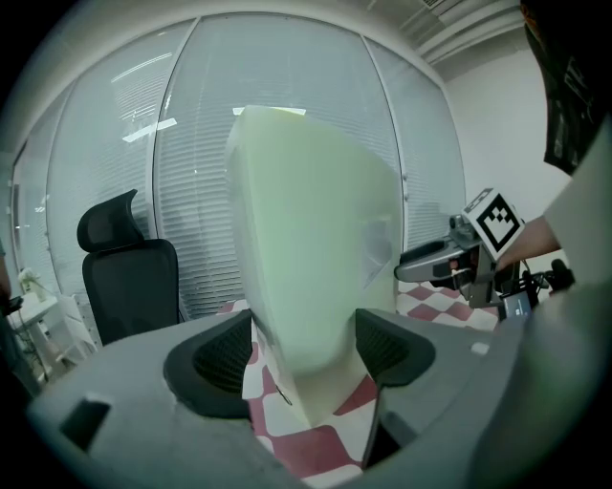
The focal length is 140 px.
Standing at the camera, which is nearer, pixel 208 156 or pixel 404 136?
pixel 208 156

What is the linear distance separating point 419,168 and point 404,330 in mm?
1008

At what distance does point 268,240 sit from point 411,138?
3.501ft

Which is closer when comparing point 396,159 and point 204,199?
point 204,199

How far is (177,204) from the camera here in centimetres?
39.9

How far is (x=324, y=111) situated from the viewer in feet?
1.60

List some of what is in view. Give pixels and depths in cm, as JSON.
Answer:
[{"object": "box", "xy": [306, 277], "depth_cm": 6.5}]

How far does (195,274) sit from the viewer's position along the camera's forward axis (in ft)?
1.49

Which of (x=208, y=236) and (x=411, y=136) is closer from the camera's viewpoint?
(x=208, y=236)

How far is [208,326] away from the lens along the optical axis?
0.169 feet

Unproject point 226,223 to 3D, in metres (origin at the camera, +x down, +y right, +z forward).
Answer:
(-0.065, -0.280, 0.462)

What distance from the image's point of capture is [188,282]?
1.474 ft

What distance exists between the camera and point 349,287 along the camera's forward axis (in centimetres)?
8.4

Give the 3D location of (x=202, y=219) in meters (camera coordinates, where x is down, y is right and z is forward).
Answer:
(-0.082, -0.364, 0.436)

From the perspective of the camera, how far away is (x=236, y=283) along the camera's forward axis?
19.76 inches

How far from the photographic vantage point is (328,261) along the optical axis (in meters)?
0.07

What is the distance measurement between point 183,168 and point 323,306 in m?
0.62

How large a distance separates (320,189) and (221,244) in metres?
0.51
